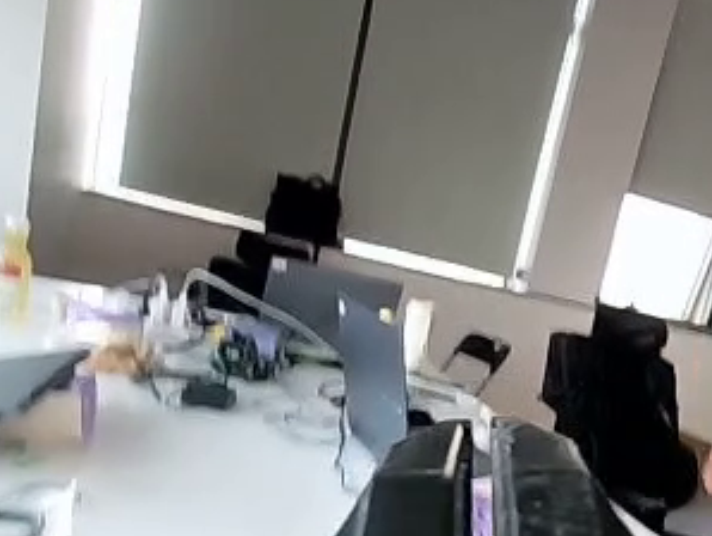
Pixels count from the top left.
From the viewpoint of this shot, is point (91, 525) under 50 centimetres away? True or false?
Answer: false
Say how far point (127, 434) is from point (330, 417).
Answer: approx. 37 centimetres
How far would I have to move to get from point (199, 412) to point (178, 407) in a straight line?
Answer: approx. 3 centimetres
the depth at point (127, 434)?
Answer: approx. 101 centimetres
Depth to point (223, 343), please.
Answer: approx. 144 centimetres
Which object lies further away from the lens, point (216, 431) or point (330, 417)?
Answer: point (330, 417)
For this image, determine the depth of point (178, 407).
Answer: approx. 116 centimetres
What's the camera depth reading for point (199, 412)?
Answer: approx. 116 centimetres
